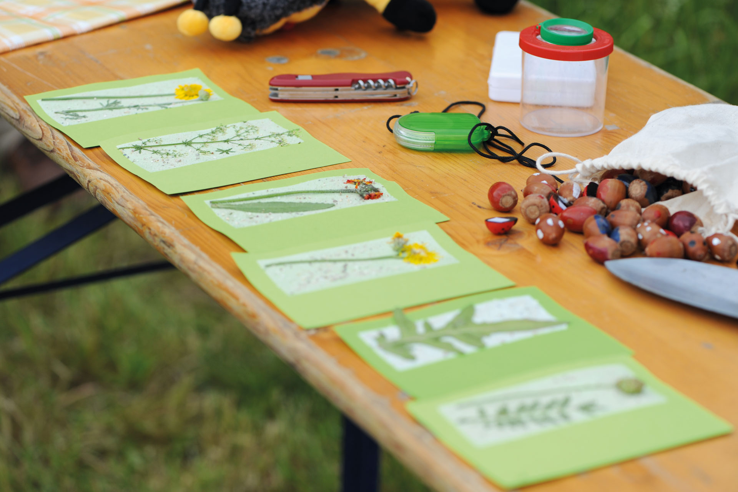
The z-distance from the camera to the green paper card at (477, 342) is 23 inches.
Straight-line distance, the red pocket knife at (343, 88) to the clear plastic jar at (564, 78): 6 inches.
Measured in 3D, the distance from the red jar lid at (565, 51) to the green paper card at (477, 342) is 10 inches.
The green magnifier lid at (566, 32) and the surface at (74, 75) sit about 15 inches from each other.
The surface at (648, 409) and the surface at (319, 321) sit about 7 inches from each other.
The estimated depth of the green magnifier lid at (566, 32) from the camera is 30 inches.
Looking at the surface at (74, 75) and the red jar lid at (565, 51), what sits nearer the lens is the red jar lid at (565, 51).
